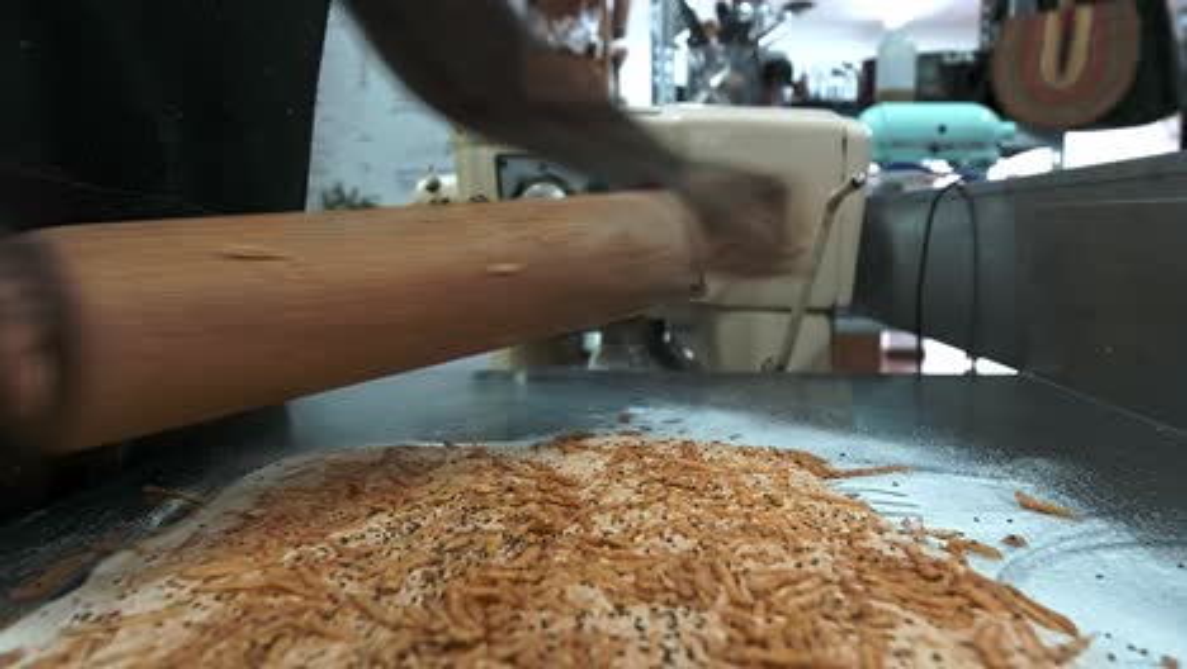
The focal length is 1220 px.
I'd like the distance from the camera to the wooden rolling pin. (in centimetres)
61.6 cm
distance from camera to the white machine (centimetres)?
101.7 cm
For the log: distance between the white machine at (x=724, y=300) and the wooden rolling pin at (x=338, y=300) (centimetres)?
46.7 cm
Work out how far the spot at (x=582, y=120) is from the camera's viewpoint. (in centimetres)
78.4 cm
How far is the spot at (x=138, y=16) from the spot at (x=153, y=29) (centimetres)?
1.3 cm
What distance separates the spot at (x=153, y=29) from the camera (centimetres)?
72.7 cm
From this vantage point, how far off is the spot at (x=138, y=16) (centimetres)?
71.6 cm
